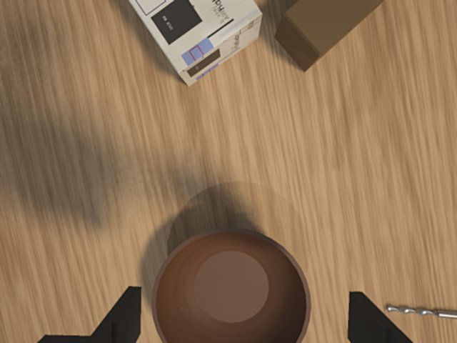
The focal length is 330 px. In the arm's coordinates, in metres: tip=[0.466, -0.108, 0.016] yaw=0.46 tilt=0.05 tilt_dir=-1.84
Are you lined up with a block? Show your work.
Block: at (319, 26)
Going straight down, the gripper lands at: (242, 252)
Error right in the picture ≈ 0.039 m
Error up in the picture ≈ 0.146 m
Picture right, in the arm's axes = (cos(yaw), sin(yaw)) = (cos(0.46), sin(0.46)) = (0.896, 0.444)
Picture up, in the arm's axes = (-sin(yaw), cos(yaw)) = (-0.444, 0.896)
Move = error right × picture right + error up × picture up = 0.039 × (0.896, 0.444) + 0.146 × (-0.444, 0.896) = (-0.030, 0.148) m
Goal = tip + move = (0.466, -0.108) + (-0.030, 0.148) = (0.436, 0.040) m
Distance to move = √((-0.030)² + 0.148²) = 0.151 m
Lined up (within 0.02 m)? 0.151 ≥ 0.02, so no
